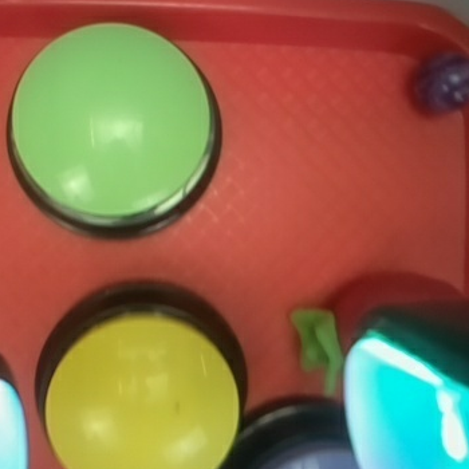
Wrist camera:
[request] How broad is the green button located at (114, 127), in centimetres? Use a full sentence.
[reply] The width across the green button located at (114, 127) works out to 7.3 cm.
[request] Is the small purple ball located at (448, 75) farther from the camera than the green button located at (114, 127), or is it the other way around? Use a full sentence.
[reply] Comparing the small purple ball located at (448, 75) with the green button located at (114, 127), the object at greater depth is the small purple ball.
